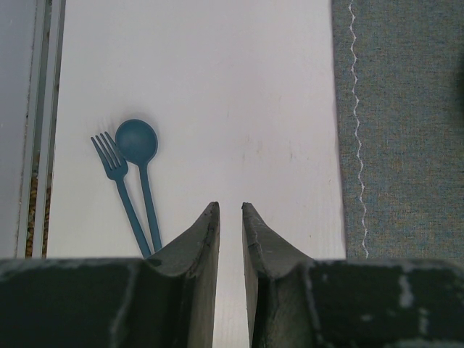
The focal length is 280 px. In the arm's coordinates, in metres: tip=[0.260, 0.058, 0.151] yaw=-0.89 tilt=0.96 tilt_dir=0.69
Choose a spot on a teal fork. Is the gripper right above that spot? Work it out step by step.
Teal fork: pixel (118, 180)
Where the gripper would land: (234, 204)
Error right in the picture ~ -0.120 m
Error up in the picture ~ 0.025 m
Picture right, in the arm's axes = (cos(yaw), sin(yaw)) = (cos(-0.89), sin(-0.89)) = (0.629, -0.777)
Picture up, in the arm's axes = (-sin(yaw), cos(yaw)) = (0.777, 0.629)
Move = error right * picture right + error up * picture up = -0.120 * (0.629, -0.777) + 0.025 * (0.777, 0.629) = (-0.056, 0.109) m
New position = tip + move = (0.260, 0.058) + (-0.056, 0.109) = (0.204, 0.167) m
Distance to move = sqrt((-0.056)**2 + 0.109**2) = 0.123 m
Lined up (within 0.02 m)? 0.123 >= 0.02, so no
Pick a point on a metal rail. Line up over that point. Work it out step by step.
Metal rail: pixel (36, 130)
Where the gripper would land: (234, 204)
Error right in the picture ~ -0.240 m
Error up in the picture ~ 0.090 m
Picture right, in the arm's axes = (cos(yaw), sin(yaw)) = (cos(-0.89), sin(-0.89)) = (0.629, -0.777)
Picture up, in the arm's axes = (-sin(yaw), cos(yaw)) = (0.777, 0.629)
Move = error right * picture right + error up * picture up = -0.240 * (0.629, -0.777) + 0.090 * (0.777, 0.629) = (-0.081, 0.243) m
New position = tip + move = (0.260, 0.058) + (-0.081, 0.243) = (0.179, 0.301) m
Distance to move = sqrt((-0.081)**2 + 0.243**2) = 0.256 m
Lined up to begin with (within 0.02 m)? 0.256 >= 0.02, so no
